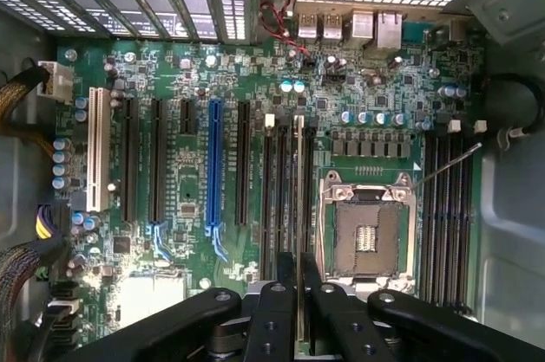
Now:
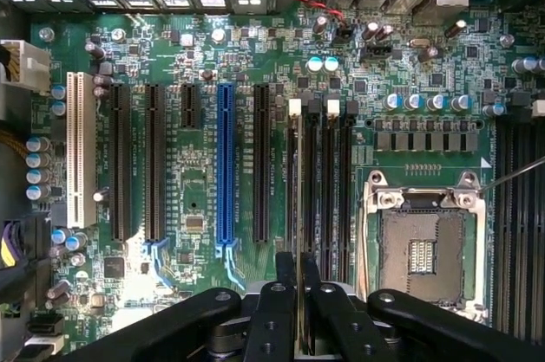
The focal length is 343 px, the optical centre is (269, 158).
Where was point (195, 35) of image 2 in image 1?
[192, 59]
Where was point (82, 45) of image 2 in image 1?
[101, 65]
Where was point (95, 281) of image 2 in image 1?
[106, 255]
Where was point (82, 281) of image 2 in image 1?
[95, 255]
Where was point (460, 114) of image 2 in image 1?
[398, 128]
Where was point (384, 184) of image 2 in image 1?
[339, 181]
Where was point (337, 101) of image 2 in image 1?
[302, 117]
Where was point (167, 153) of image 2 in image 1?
[168, 153]
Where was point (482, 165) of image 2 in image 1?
[414, 168]
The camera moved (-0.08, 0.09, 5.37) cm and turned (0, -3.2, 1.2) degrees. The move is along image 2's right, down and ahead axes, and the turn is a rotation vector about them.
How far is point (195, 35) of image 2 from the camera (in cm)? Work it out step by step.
Match in image 1: (192, 59)
Lens distortion: small
With the camera's turn undone = (192, 59) rotated by (0, 3.2, -1.2) degrees = (210, 62)
Disparity in y = 62 - 35 = 27 px
Pixels from centre = 62 - 158 = -96 px
Depth = (focal length * move down - pixels from centre * move ahead) / disparity = (343 * 0.09 - (-96) * 5.37) / 27 = (30.87 - (-515.52)) / 27 = 546.39 / 27 = 20.2 cm
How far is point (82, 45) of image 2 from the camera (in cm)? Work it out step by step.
Match in image 1: (101, 65)
Lens distortion: small
With the camera's turn undone = (101, 65) rotated by (0, 3.2, -1.2) degrees = (122, 71)
Disparity in x = 122 - 82 = 40 px
Pixels from centre = 122 - 269 = -147 px
Depth = (focal length * move right - pixels from centre * move ahead) / disparity = (343 * (-0.08) - (-147) * 5.37) / 40 = (-27.44 - (-789.39)) / 40 = 761.95 / 40 = 19.0 cm
